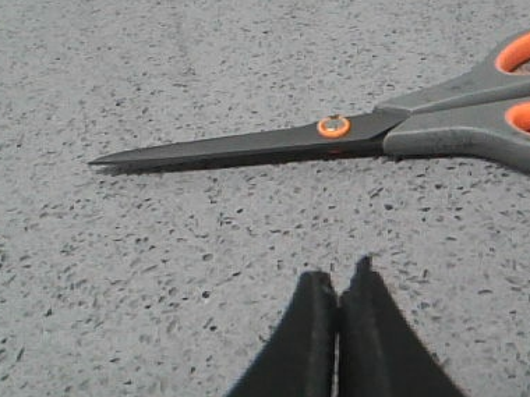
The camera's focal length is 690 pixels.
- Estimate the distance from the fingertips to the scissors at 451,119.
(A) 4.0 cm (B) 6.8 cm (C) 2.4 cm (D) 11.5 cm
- D
